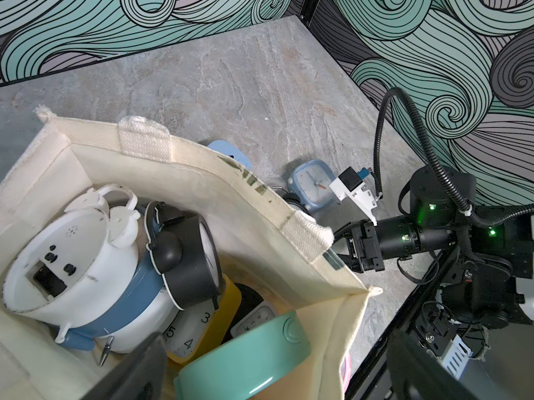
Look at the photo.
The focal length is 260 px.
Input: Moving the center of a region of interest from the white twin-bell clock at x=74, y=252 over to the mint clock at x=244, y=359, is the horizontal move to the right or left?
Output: Right
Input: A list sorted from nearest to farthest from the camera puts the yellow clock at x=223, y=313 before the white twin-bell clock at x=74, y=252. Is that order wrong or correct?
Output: Wrong
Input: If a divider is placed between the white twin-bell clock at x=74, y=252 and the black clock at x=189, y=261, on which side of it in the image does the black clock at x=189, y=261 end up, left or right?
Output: Right
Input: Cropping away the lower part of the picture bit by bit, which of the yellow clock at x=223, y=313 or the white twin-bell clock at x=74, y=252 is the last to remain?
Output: The white twin-bell clock
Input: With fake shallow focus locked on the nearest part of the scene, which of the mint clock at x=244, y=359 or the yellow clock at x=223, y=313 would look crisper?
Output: The mint clock
